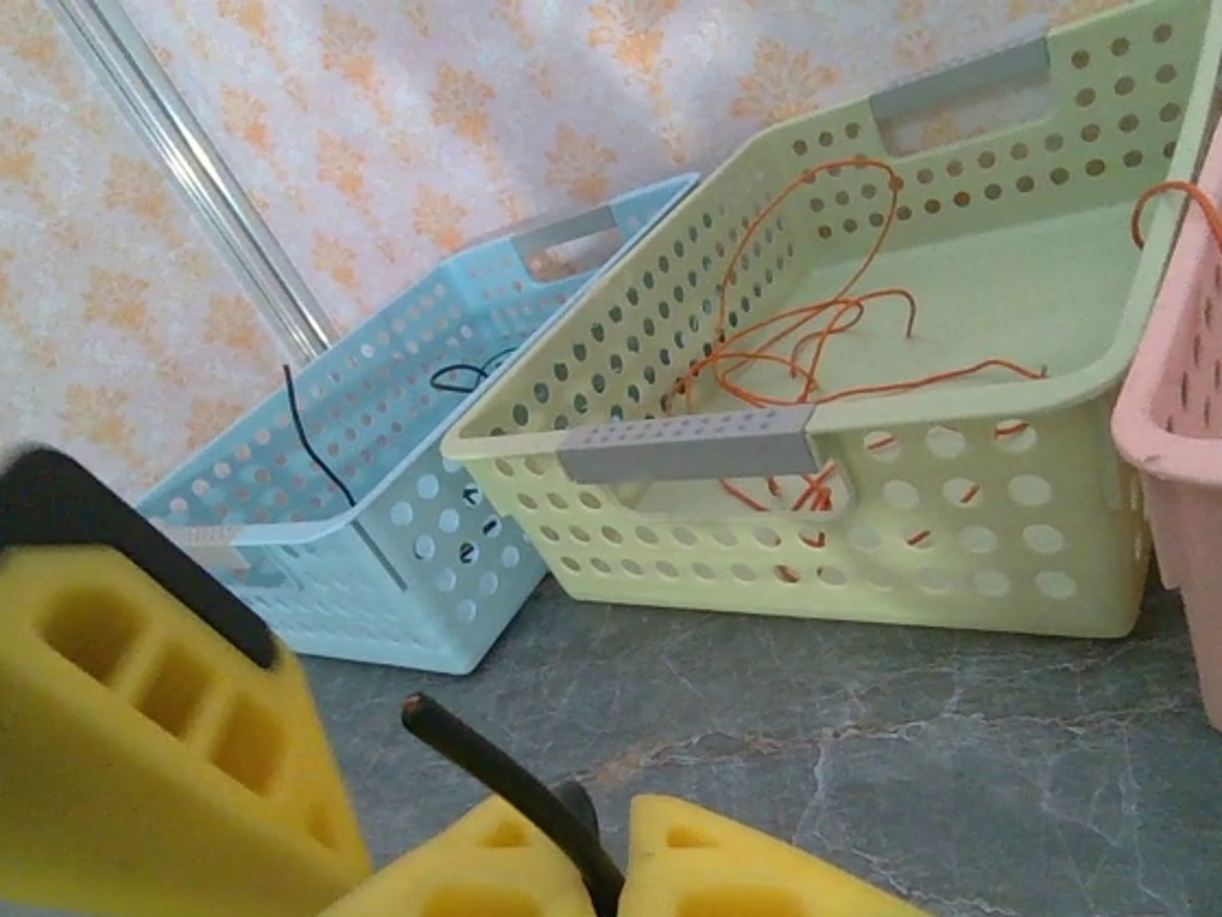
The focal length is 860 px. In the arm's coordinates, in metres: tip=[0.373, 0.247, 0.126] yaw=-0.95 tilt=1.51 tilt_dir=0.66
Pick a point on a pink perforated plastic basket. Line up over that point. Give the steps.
Pink perforated plastic basket: at (1214, 481)
Where the gripper would land: below the picture
Gap right in the picture ~ 0.091 m
Gap up in the picture ~ 0.052 m
Picture right, in the arm's axes = (cos(yaw), sin(yaw)) = (cos(-0.95), sin(-0.95)) = (0.582, -0.813)
Picture up, in the arm's axes = (-sin(yaw), cos(yaw)) = (0.813, 0.582)
Move = gap right * picture right + gap up * picture up = 0.091 * (0.582, -0.813) + 0.052 * (0.813, 0.582) = (0.095, -0.044) m
Goal = tip + move = (0.373, 0.247) + (0.095, -0.044) = (0.468, 0.203) m
Distance to move = sqrt(0.095**2 + (-0.044)**2) = 0.105 m
Lined up already (within 0.02 m)? 0.105 >= 0.02, so no
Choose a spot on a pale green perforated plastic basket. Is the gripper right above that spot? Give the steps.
Pale green perforated plastic basket: at (952, 525)
Where the gripper would land: below the picture
Gap right in the picture ~ 0.063 m
Gap up in the picture ~ 0.115 m
Picture right, in the arm's axes = (cos(yaw), sin(yaw)) = (cos(-0.95), sin(-0.95)) = (0.582, -0.813)
Picture up, in the arm's axes = (-sin(yaw), cos(yaw)) = (0.813, 0.582)
Move = gap right * picture right + gap up * picture up = 0.063 * (0.582, -0.813) + 0.115 * (0.813, 0.582) = (0.130, 0.016) m
Goal = tip + move = (0.373, 0.247) + (0.130, 0.016) = (0.503, 0.263) m
Distance to move = sqrt(0.130**2 + 0.016**2) = 0.131 m
Lined up (within 0.02 m)? 0.131 >= 0.02, so no
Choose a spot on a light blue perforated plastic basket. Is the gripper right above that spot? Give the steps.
Light blue perforated plastic basket: at (374, 546)
Where the gripper would land: below the picture
Gap right in the picture ~ -0.102 m
Gap up in the picture ~ 0.177 m
Picture right, in the arm's axes = (cos(yaw), sin(yaw)) = (cos(-0.95), sin(-0.95)) = (0.582, -0.813)
Picture up, in the arm's axes = (-sin(yaw), cos(yaw)) = (0.813, 0.582)
Move = gap right * picture right + gap up * picture up = -0.102 * (0.582, -0.813) + 0.177 * (0.813, 0.582) = (0.085, 0.186) m
Goal = tip + move = (0.373, 0.247) + (0.085, 0.186) = (0.458, 0.433) m
Distance to move = sqrt(0.085**2 + 0.186**2) = 0.205 m
Lined up (within 0.02 m)? 0.205 >= 0.02, so no
